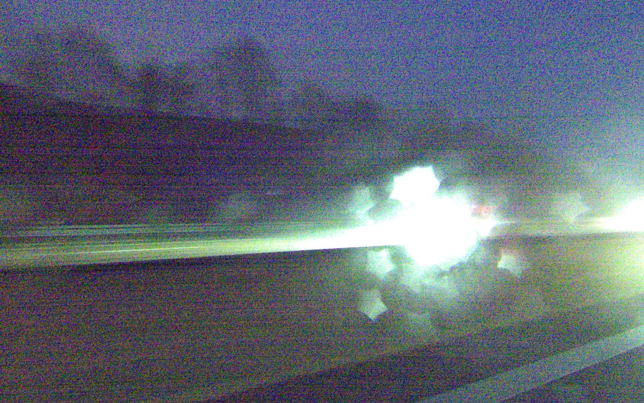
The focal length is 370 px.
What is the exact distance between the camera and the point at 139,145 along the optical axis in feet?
113

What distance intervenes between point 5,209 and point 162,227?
975 cm

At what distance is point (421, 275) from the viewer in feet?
13.5

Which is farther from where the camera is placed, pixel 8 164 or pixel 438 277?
pixel 8 164

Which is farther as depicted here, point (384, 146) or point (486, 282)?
point (384, 146)

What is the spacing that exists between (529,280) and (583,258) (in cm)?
151

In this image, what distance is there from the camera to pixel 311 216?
109ft

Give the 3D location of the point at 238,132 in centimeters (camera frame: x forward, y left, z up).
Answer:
(4191, 942, 751)

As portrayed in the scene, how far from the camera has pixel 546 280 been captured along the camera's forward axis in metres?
5.19

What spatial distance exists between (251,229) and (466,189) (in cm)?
2438

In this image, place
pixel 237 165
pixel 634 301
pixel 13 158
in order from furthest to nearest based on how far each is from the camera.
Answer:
pixel 237 165 → pixel 13 158 → pixel 634 301

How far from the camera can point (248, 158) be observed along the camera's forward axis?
129ft

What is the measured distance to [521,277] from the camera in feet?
16.5

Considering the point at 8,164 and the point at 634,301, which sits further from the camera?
the point at 8,164

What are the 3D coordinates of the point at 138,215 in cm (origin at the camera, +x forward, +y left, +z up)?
(2661, 1302, -98)

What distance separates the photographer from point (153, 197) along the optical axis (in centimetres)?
2929

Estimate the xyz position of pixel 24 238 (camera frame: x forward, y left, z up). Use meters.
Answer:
(20.55, 16.14, -1.94)

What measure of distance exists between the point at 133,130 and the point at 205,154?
6.68 meters

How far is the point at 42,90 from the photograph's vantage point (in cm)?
3293

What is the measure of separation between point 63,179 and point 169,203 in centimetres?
763

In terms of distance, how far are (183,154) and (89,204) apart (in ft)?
35.8

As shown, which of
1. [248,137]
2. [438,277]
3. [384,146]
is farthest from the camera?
[384,146]

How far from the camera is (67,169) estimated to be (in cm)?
2917
